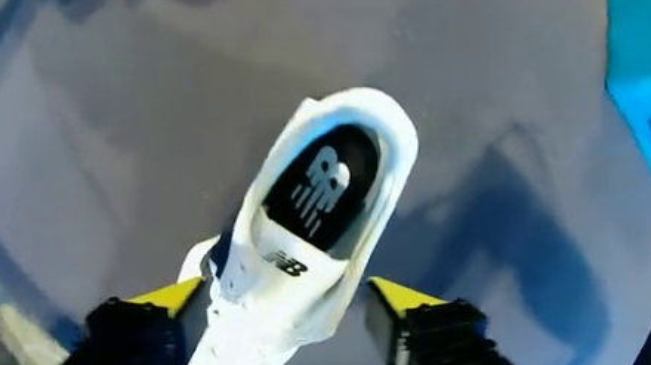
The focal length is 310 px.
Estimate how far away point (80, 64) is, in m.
0.251
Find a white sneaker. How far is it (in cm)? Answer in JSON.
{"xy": [318, 206], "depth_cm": 20.8}
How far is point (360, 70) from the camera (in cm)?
24.7
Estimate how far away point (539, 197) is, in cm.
24.7
